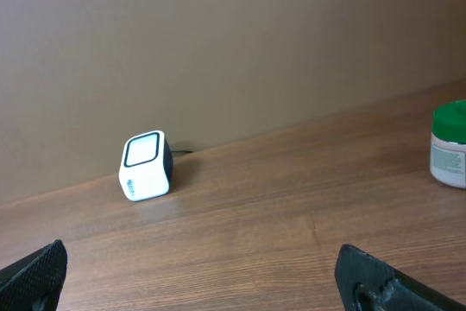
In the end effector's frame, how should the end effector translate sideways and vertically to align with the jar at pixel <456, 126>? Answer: 0.268 meters right, then 0.023 meters down.
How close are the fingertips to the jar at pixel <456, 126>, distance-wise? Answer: Approximately 0.341 meters.
